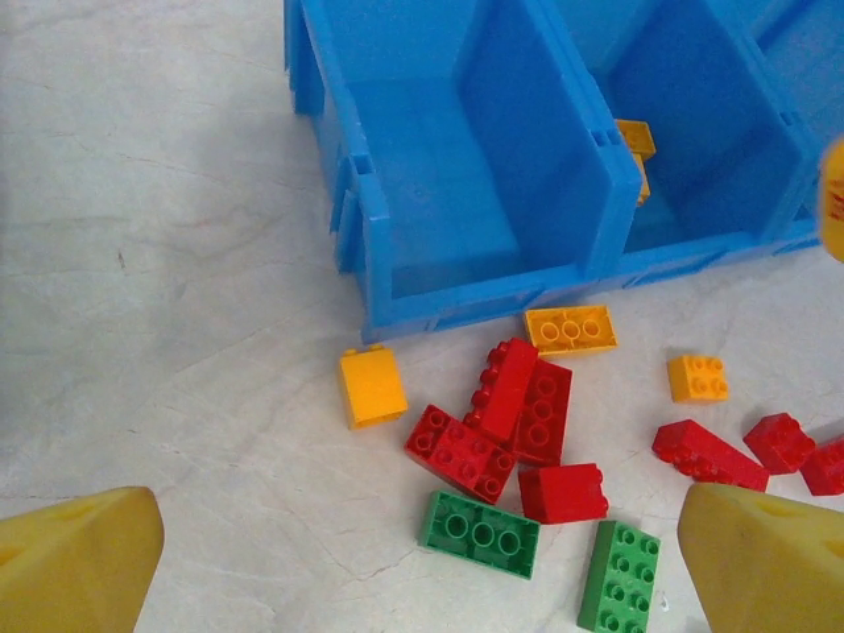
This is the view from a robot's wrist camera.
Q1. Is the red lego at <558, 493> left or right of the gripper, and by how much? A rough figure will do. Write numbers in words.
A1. Three inches to the right.

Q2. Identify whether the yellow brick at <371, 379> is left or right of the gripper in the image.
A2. Left.

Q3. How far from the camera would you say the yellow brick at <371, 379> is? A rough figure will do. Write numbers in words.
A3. Twelve inches.

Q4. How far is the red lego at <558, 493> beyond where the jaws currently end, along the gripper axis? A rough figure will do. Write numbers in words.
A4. Six inches.

